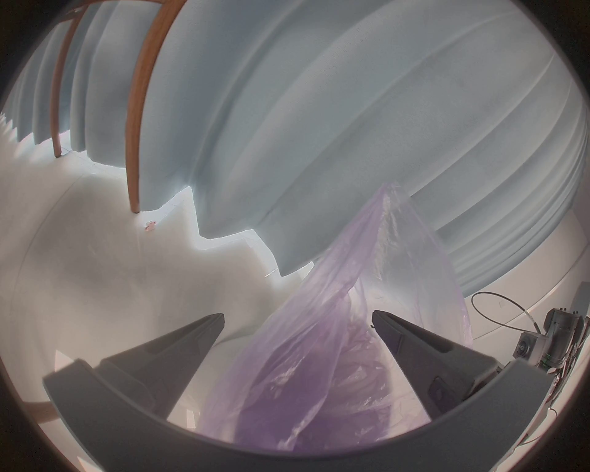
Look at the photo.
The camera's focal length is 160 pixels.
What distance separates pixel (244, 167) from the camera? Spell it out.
Eight inches

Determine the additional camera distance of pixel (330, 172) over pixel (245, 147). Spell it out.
Three inches

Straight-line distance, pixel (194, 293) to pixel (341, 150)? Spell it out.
Fifteen inches

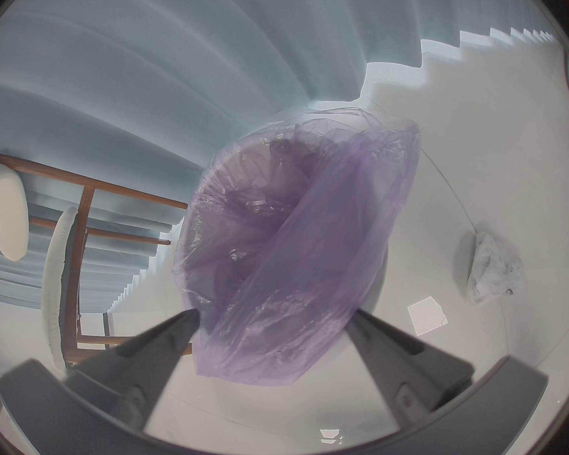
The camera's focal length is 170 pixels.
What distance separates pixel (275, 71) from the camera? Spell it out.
Eleven inches

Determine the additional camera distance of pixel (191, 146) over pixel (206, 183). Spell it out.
Five inches

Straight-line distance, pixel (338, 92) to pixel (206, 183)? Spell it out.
Fourteen inches

